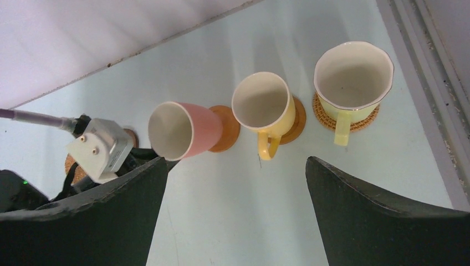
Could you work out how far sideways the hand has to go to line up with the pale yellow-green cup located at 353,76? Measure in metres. right 0.162 m
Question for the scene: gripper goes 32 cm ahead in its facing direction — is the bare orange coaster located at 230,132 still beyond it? no
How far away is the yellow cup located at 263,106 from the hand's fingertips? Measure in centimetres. 25.0 cm
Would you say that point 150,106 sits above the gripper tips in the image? yes
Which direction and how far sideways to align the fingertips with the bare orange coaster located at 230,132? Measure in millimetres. left 11 mm
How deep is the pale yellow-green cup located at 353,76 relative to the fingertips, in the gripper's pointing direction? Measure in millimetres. 189 mm
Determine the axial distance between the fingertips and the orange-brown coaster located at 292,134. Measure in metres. 0.169 m
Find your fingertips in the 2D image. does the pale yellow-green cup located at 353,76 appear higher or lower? higher
